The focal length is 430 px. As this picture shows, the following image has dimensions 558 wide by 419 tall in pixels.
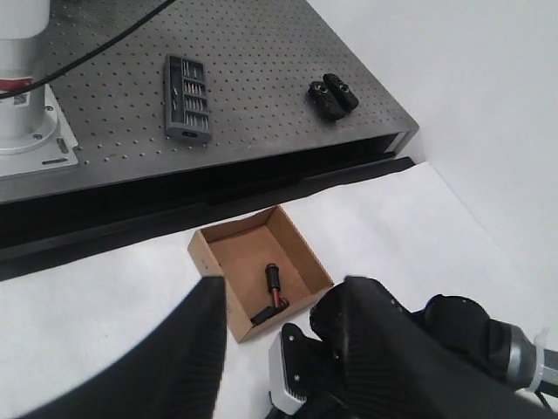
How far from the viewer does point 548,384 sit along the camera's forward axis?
363 mm

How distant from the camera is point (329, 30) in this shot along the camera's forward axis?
1081 mm

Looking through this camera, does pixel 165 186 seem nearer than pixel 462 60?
Yes

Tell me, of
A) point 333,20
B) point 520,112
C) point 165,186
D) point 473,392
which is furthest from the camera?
point 333,20

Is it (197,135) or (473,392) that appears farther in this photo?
(197,135)

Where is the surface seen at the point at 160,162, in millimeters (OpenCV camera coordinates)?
(-164, -39, 597)

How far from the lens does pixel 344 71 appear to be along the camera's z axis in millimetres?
983

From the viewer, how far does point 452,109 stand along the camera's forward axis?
900 millimetres

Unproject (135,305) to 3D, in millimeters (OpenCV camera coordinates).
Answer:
(-172, 137, 516)

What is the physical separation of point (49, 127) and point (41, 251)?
0.152 metres

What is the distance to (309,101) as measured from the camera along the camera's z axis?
84.6 cm

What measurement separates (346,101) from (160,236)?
0.469 metres

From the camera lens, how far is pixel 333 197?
2.554 ft

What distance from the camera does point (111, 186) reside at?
548 mm

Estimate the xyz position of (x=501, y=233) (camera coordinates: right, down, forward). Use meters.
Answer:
(0.446, 0.085, 0.872)

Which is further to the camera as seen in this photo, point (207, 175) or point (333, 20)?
point (333, 20)

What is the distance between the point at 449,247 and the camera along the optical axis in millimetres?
826

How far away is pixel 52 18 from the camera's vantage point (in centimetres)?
68.1

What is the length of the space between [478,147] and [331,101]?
31.3cm

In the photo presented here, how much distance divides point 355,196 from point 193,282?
365 millimetres

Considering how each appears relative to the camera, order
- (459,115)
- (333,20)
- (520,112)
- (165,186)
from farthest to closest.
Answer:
1. (333,20)
2. (459,115)
3. (520,112)
4. (165,186)

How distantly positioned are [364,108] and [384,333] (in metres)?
0.873

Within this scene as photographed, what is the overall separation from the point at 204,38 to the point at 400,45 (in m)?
0.434
